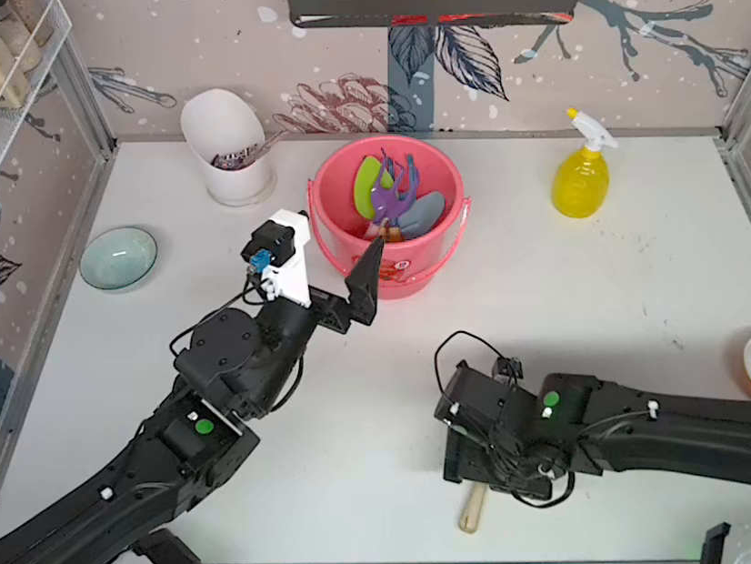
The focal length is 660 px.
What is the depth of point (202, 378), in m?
0.529
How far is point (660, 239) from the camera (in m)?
1.084
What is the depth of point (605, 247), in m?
1.091
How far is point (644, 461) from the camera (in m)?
0.543
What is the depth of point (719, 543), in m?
0.663
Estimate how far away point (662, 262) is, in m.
1.060
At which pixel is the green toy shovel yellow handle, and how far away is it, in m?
(363, 184), 0.998 m
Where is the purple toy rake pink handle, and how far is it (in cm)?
(397, 184), 97.9 cm
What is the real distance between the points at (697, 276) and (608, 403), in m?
0.545
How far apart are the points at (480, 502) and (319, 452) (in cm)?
21.5
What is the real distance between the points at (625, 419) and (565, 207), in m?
0.608
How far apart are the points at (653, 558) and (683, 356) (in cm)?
29.3
